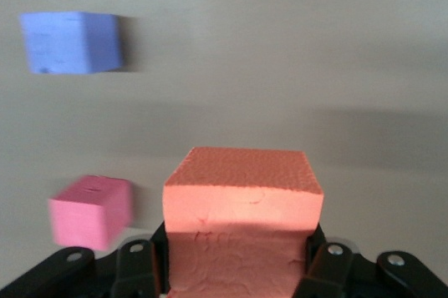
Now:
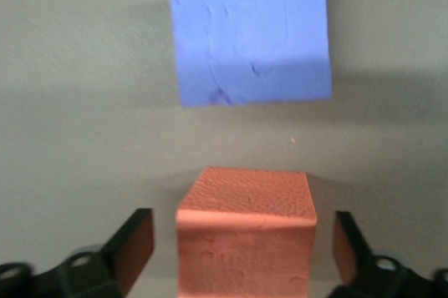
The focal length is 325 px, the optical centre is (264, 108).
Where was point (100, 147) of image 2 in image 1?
[21, 88]
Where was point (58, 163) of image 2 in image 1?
[1, 94]
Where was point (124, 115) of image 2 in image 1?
[31, 73]
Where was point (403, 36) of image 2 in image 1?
[161, 42]
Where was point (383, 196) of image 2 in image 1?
[157, 123]
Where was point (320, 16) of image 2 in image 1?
[80, 40]
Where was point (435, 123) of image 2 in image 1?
[180, 87]
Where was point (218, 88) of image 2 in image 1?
[44, 66]
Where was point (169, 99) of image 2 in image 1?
hidden
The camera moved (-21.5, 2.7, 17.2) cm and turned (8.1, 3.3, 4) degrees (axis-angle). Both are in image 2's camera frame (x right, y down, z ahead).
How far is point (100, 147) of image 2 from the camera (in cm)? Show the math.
Same point in image 1: (21, 88)
Lens distortion: small
With the camera's turn undone = (21, 88) rotated by (-8.1, -3.3, -4) degrees = (-10, 153)
Parallax in x = -10 - 100 = -110 px
Pixels from centre = -10 - 264 = -274 px
Depth = (focal length × move right - pixels from centre × move ahead) / parallax = (325 × (-21.5) - (-274) × 17.2) / (-110) = (-6987.5 - (-4712.8)) / (-110) = -2274.7 / (-110) = 20.7 cm
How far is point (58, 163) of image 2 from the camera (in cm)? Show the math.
Same point in image 1: (1, 94)
Lens distortion: small
With the camera's turn undone = (1, 94) rotated by (-8.1, -3.3, -4) degrees = (-33, 161)
Parallax in x = -33 - 58 = -91 px
Pixels from centre = -33 - 264 = -297 px
Depth = (focal length × move right - pixels from centre × move ahead) / parallax = (325 × (-21.5) - (-297) × 17.2) / (-91) = (-6987.5 - (-5108.4)) / (-91) = -1879.1 / (-91) = 20.6 cm
